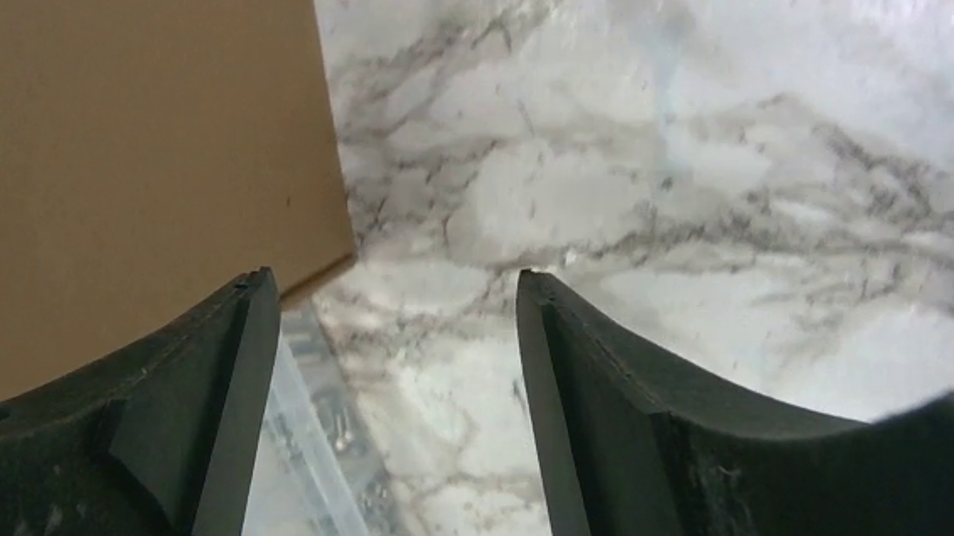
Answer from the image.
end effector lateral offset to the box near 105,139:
8.2 centimetres left
